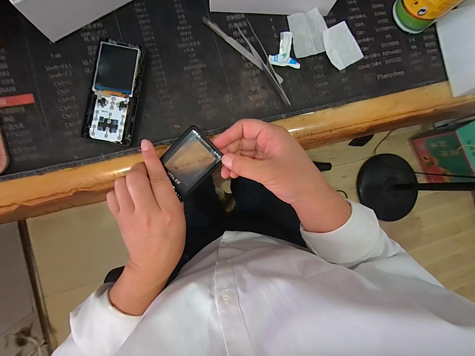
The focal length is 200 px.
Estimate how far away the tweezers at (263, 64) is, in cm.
27.4
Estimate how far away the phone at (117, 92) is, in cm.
24.3
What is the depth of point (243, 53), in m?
0.27
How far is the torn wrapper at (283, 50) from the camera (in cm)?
28.1
